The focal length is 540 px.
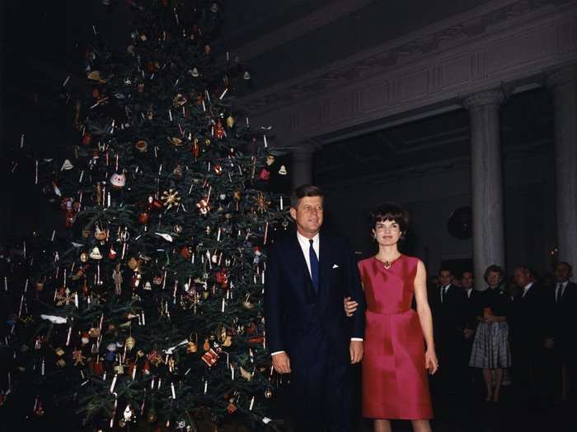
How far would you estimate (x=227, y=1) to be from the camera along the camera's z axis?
33.3 feet

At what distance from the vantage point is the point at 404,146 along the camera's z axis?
17.1 m

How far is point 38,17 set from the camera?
10.6 meters

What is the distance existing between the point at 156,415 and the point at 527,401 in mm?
5413

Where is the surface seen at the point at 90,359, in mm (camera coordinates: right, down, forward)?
(-1554, 1124, 4270)

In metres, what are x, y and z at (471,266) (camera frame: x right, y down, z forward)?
(5.85, 1.61, 17.44)

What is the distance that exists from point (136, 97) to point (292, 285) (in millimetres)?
2538

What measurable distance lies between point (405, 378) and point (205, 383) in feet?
5.87

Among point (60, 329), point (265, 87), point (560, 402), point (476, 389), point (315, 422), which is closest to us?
point (315, 422)

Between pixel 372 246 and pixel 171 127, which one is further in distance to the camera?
pixel 372 246

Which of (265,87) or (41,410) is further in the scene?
(265,87)

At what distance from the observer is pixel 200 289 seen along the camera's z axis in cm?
474

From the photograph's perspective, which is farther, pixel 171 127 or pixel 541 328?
pixel 541 328

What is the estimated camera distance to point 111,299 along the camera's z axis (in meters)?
4.25

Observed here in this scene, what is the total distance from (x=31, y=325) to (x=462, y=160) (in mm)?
14880

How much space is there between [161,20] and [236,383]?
3439 millimetres

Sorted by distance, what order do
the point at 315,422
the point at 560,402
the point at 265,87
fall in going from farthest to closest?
the point at 265,87 > the point at 560,402 > the point at 315,422

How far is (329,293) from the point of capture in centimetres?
342

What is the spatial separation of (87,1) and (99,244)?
7.71m

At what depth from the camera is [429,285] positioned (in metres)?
6.66

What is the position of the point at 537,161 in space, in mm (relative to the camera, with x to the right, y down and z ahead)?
(7362, -1606, 16078)

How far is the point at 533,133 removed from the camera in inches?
604

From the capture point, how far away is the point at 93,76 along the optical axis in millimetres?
4668
